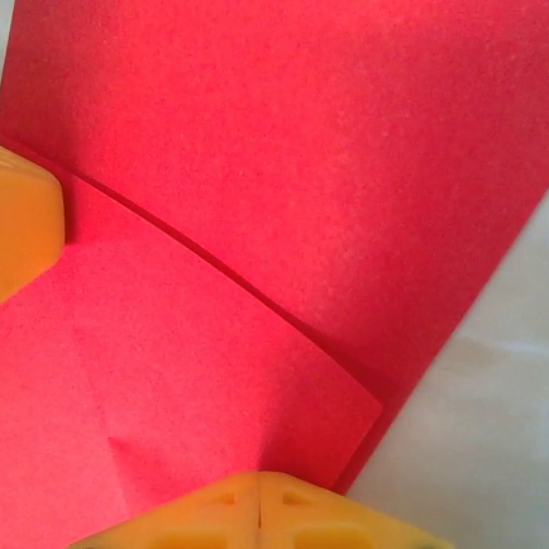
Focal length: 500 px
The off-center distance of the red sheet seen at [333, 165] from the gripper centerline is 1.0 centimeters right.
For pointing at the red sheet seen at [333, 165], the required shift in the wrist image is up.
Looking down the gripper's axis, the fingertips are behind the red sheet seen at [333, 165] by 0.7 centimeters.
